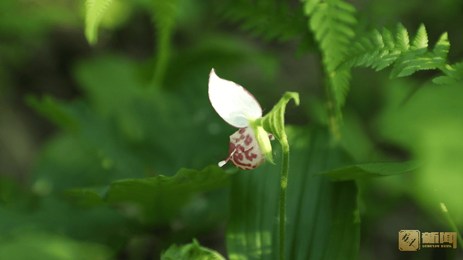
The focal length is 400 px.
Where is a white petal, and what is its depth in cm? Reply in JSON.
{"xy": [232, 101], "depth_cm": 12.1}
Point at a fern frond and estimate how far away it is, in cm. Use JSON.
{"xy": [398, 52], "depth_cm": 14.3}
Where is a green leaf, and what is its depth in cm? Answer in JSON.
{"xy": [153, 192], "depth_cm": 17.1}
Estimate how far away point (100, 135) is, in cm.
23.4
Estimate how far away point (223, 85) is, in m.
0.120
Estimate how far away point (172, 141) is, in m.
0.235
